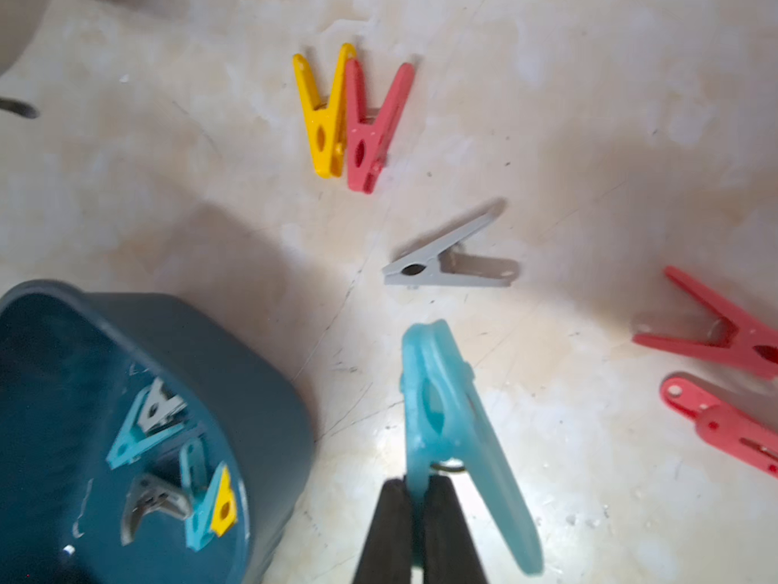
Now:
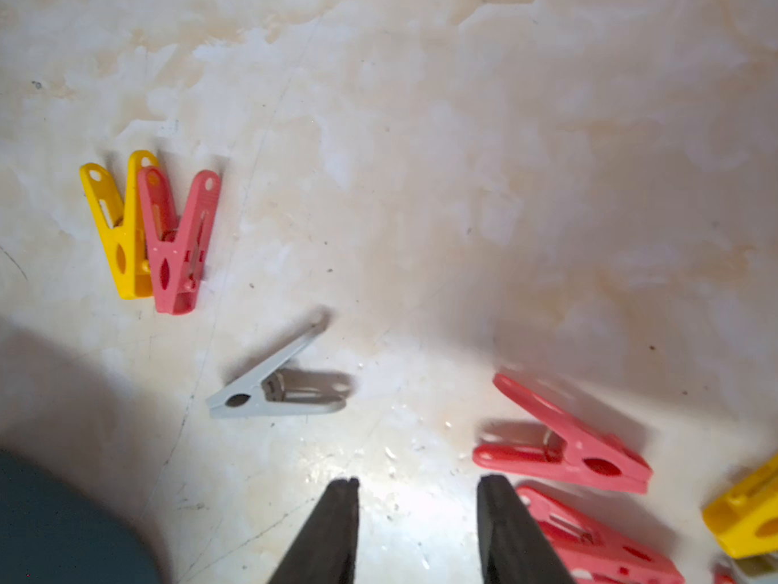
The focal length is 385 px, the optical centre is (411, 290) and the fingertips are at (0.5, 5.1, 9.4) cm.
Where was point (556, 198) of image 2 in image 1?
[751, 105]
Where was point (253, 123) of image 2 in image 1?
[452, 25]
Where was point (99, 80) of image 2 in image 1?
out of view
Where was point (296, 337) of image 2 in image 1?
[466, 223]
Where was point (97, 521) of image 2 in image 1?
[267, 368]
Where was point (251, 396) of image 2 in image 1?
[426, 267]
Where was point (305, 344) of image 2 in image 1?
[478, 227]
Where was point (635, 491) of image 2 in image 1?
out of view
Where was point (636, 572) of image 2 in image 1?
out of view
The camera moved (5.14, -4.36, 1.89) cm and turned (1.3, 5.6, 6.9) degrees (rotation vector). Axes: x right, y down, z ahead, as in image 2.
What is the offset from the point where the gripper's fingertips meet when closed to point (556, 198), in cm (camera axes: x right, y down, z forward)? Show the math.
Match in image 1: (751, 105)
Lens distortion: small
With the camera's turn undone = (751, 105) rotated by (-1.3, -5.6, -6.9) degrees = (665, 95)
Shift in x = 665 - 556 = 109 px
Pixels from centre = 665 - 411 = 254 px
Depth = (focal length × move right - pixels from centre × move ahead) / shift = (385 × 5.14 - 254 × 1.89) / 109 = (1978.9 - 480.06) / 109 = 1498.84 / 109 = 13.8 cm
Right of the camera ≈ 5.2 cm
Down from the camera ≈ -3.1 cm
Offset = (right, down, depth) - fingertips = (5.2, -3.1, 13.8) - (0.5, 5.1, 9.4) = (4.7, -8.2, 4.4) cm
Between the fingers? no
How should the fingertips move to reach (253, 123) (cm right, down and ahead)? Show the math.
Match in image 1: (452, 25)
Lens distortion: small
With the camera's turn undone = (452, 25) rotated by (-1.3, -5.6, -6.9) degrees = (383, 37)
Shift in x = 383 - 253 = 130 px
Pixels from centre = 383 - 411 = -28 px
Depth = (focal length × move right - pixels from centre × move ahead) / shift = (385 × 5.14 - (-28) × 1.89) / 130 = (1978.9 - (-52.92)) / 130 = 2031.82 / 130 = 15.6 cm
Right of the camera ≈ -6.4 cm
Down from the camera ≈ -6.3 cm
Offset = (right, down, depth) - fingertips = (-6.4, -6.3, 15.6) - (0.5, 5.1, 9.4) = (-6.9, -11.4, 6.2) cm
Between the fingers? no
